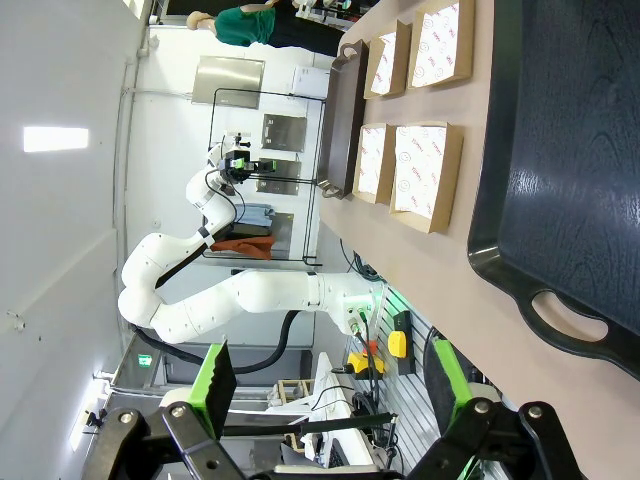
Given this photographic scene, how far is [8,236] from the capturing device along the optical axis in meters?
1.739

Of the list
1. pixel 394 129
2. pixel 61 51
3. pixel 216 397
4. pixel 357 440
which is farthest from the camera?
pixel 61 51

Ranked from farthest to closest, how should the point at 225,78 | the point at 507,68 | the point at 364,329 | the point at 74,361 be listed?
the point at 225,78
the point at 74,361
the point at 364,329
the point at 507,68

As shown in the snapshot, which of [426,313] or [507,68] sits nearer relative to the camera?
[507,68]

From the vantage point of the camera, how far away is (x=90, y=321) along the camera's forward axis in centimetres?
317.7

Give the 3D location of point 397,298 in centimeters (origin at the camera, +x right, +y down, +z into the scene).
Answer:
(18.9, 12.3, 88.3)

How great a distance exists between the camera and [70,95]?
233.3 cm

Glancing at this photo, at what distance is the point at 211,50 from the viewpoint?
12.748 ft

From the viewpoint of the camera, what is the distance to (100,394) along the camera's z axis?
3191 millimetres

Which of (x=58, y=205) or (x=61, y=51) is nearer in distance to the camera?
(x=61, y=51)

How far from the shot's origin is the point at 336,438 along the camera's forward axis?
1.012m

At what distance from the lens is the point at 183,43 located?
3.805m

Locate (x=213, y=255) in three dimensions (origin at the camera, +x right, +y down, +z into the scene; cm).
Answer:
(-132.1, 7.9, 431.0)

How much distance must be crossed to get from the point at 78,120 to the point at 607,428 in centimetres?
360.7

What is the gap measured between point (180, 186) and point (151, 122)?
2.947ft

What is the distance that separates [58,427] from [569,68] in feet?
11.794

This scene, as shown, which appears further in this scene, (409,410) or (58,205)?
(58,205)

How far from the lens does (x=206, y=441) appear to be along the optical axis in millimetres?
80

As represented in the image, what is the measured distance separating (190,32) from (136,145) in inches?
62.47

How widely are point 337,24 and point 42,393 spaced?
3927mm

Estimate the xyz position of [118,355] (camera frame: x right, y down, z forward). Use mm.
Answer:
(-2589, 1358, 3996)

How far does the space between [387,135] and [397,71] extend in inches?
4.65

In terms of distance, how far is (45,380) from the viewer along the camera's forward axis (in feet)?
7.078
